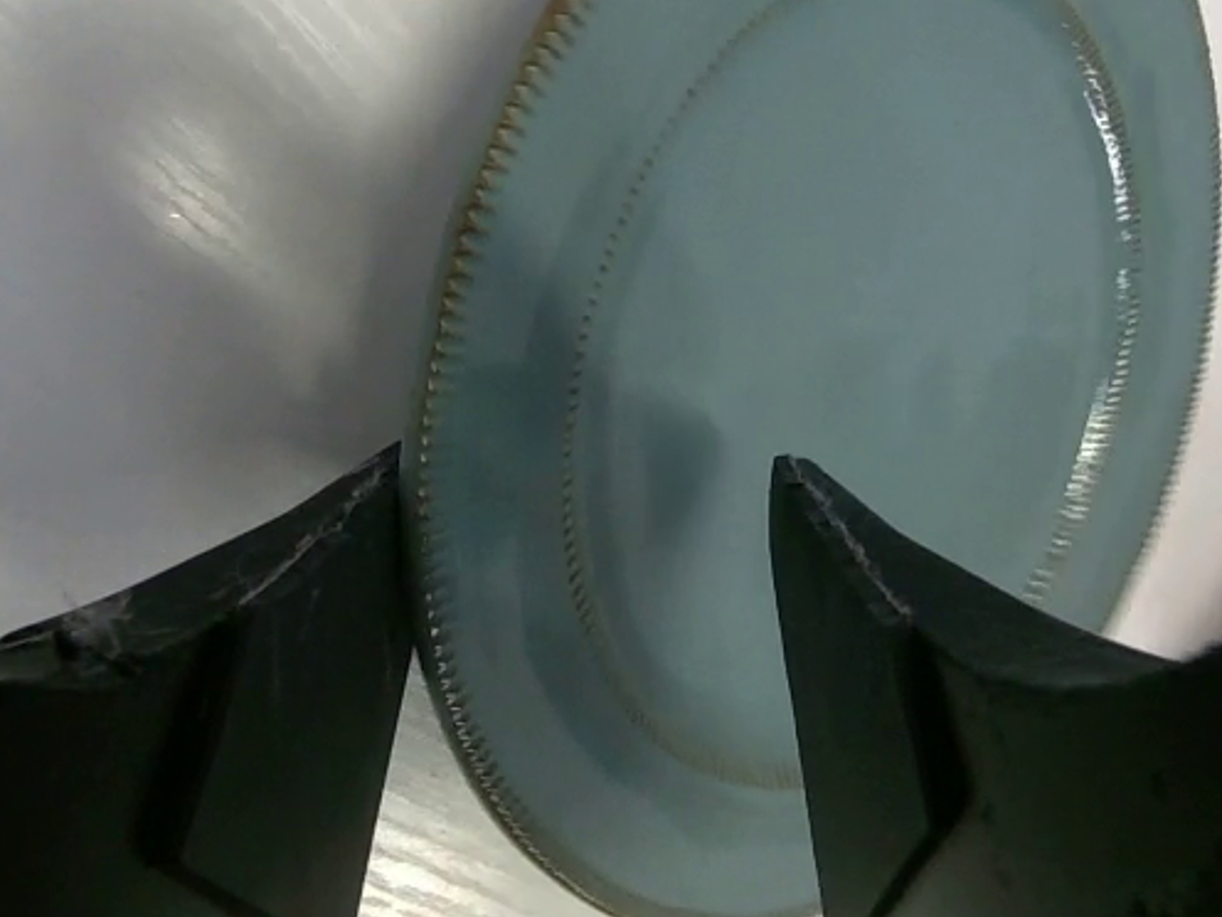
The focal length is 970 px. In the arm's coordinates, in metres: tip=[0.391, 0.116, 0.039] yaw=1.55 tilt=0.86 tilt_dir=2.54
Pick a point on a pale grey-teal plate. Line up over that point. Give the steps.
Pale grey-teal plate: pixel (843, 188)
Where the gripper would land: (589, 467)
Gap right in the picture: about 0.060 m
Gap up in the picture: about 0.043 m
Picture right, in the arm's axes = (cos(yaw), sin(yaw)) = (cos(1.55), sin(1.55)) = (0.021, 1.000)
Picture up, in the arm's axes = (-sin(yaw), cos(yaw)) = (-1.000, 0.021)
Move = gap right * picture right + gap up * picture up = 0.060 * (0.021, 1.000) + 0.043 * (-1.000, 0.021) = (-0.042, 0.061) m
New position = tip + move = (0.391, 0.116) + (-0.042, 0.061) = (0.349, 0.177) m
Distance to move = sqrt((-0.042)^2 + 0.061^2) = 0.074 m
Lined up to begin with (within 0.02 m)? 0.074 >= 0.02, so no
